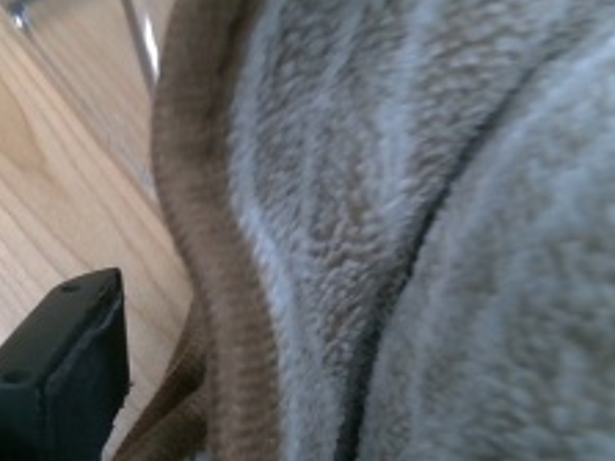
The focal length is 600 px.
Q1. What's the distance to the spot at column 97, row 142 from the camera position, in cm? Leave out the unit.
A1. 13.8

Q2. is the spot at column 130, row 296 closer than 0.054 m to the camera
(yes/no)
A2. No

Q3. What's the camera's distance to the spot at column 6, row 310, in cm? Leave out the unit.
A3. 12.1

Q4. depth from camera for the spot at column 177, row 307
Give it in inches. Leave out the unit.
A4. 4.9

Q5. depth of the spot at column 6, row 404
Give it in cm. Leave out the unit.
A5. 6.2

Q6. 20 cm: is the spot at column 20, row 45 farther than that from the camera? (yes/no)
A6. No

